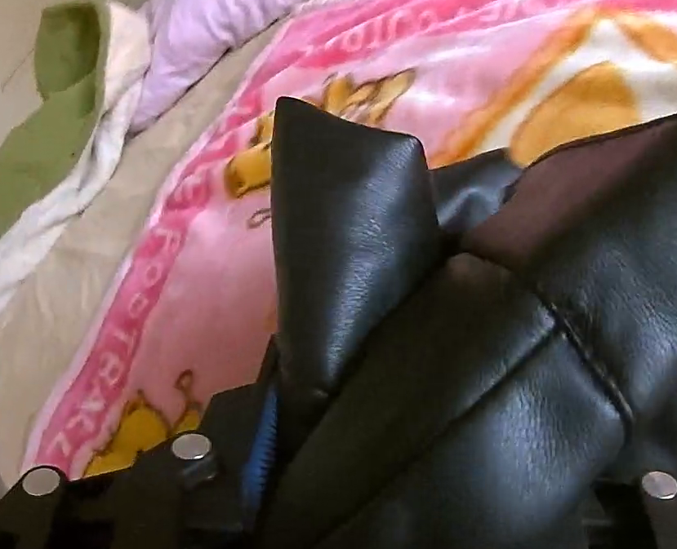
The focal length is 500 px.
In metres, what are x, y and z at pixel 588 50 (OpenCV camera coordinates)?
(0.203, -0.178, 0.341)

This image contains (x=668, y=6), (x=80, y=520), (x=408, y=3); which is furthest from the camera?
(x=408, y=3)

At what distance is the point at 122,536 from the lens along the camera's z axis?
0.060 m

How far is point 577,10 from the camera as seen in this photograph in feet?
1.205

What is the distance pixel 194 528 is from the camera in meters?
0.066

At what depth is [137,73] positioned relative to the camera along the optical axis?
78.5 centimetres

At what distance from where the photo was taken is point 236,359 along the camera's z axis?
0.396 m

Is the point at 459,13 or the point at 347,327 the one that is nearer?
the point at 347,327

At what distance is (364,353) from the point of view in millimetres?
88

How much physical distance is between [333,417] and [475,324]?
0.028m

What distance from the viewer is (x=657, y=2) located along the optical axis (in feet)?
1.049

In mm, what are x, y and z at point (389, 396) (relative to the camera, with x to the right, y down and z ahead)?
(7, 18, 73)

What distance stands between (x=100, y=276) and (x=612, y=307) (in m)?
0.694

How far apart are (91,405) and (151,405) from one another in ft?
0.389

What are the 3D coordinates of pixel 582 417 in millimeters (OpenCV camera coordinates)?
(32, 20, 60)

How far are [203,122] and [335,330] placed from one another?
727 mm

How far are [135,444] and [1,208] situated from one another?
2.250 feet

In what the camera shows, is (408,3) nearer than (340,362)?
No

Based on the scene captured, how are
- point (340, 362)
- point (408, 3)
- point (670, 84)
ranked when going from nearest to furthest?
1. point (340, 362)
2. point (670, 84)
3. point (408, 3)

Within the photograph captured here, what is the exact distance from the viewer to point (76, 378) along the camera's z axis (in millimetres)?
536

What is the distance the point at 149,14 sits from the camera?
847mm

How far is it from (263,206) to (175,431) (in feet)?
0.750
